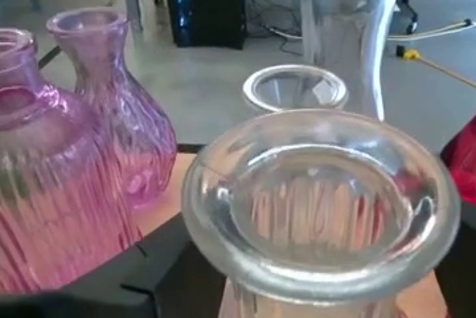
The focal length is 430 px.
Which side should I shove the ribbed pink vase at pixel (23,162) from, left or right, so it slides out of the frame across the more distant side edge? left
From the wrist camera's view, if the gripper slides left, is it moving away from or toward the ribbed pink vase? toward
